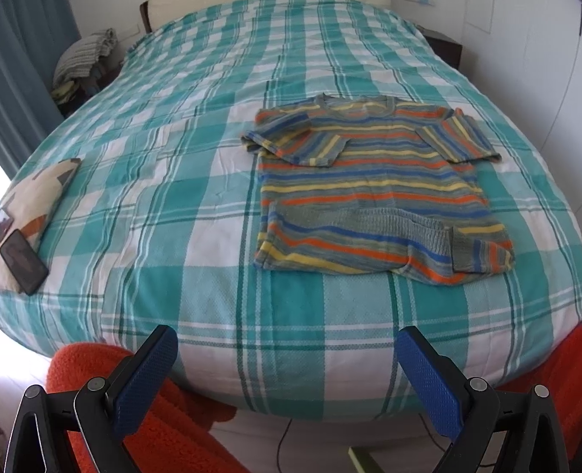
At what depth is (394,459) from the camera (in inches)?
19.43

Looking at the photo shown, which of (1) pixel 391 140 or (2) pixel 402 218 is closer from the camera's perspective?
(2) pixel 402 218

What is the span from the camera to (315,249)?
1.001 ft

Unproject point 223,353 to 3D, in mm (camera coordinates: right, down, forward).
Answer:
(-80, 139, 286)

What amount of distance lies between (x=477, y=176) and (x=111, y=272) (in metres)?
0.636

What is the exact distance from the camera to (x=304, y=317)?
28.7 centimetres

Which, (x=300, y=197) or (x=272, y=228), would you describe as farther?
(x=300, y=197)

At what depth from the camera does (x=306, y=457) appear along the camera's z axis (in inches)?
20.87

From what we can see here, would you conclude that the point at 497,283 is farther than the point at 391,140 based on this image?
No

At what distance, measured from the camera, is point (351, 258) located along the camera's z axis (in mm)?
297

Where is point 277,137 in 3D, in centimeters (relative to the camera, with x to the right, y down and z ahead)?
(-2.2, -17.2, 43.7)

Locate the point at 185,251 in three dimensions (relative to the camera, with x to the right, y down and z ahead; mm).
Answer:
(-148, 19, 351)

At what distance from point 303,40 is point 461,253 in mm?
1118

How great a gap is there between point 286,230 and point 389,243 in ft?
0.417

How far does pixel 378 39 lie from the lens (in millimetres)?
933

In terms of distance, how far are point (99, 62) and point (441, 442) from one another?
2.972 metres

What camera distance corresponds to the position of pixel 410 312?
27.3 cm

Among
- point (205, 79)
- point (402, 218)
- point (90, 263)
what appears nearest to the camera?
point (402, 218)

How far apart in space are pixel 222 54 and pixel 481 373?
134.6 cm

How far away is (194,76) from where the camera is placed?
2.594 ft

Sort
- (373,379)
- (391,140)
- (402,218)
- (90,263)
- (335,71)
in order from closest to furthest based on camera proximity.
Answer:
(373,379) < (402,218) < (90,263) < (391,140) < (335,71)

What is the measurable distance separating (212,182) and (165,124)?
0.303 m

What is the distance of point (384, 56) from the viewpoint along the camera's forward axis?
765 millimetres
